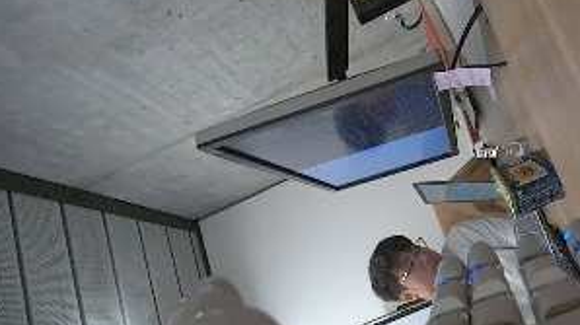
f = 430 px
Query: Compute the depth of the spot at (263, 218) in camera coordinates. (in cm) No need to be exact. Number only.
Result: 265
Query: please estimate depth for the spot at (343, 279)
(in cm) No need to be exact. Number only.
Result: 233
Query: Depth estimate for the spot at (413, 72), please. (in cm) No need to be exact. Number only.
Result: 57
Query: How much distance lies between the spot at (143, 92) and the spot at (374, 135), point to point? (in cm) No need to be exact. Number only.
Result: 111
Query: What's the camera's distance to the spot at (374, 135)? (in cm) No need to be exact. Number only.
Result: 80
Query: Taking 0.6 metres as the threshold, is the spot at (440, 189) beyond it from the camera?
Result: yes
